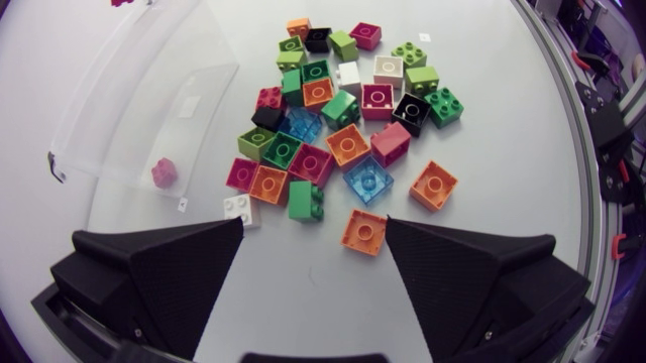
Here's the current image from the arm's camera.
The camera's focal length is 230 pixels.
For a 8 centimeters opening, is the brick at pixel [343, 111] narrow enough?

Yes

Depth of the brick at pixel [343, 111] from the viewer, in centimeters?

Estimated at 20.7 centimeters.

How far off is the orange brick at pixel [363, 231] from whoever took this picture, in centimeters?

About 18.2 centimeters from the camera.

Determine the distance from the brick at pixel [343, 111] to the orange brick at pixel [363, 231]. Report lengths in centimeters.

Best guess: 10.9 centimeters.

